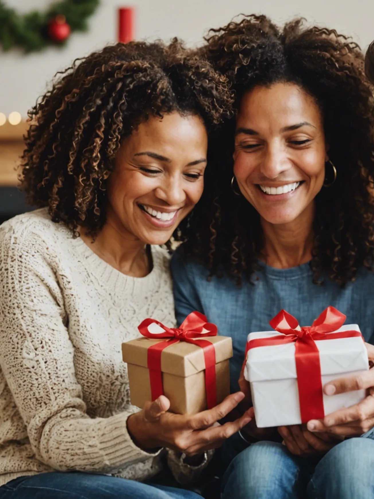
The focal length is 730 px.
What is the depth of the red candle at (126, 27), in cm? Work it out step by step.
Endpoints: (126, 6), (125, 42)
Real size ≈ 13.4 cm
Apparent size = √((126 − 125)² + (42 − 6)²) = 36 px
Distance from the camera = focal length × real size ÷ apparent size = 730 × 13.4 ÷ 36 = 271.7 cm
